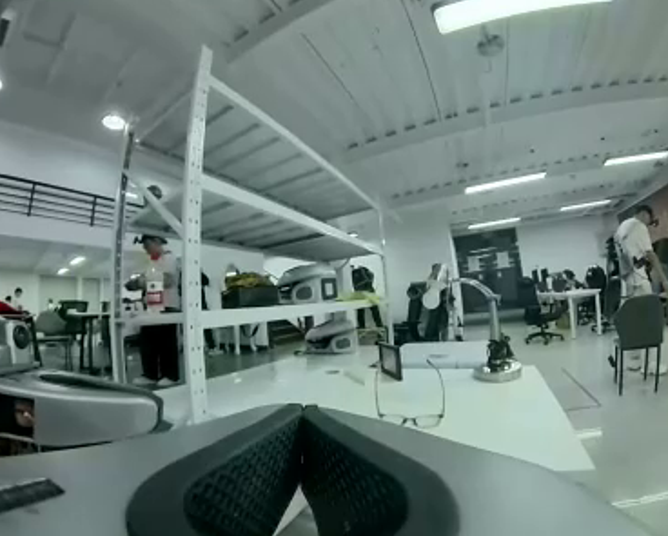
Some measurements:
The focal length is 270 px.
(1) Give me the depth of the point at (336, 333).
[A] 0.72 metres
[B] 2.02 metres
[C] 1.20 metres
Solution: B
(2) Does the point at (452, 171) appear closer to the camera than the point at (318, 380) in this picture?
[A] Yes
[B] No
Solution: B
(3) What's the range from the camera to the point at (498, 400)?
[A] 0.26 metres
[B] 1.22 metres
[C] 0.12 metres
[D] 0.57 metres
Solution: D
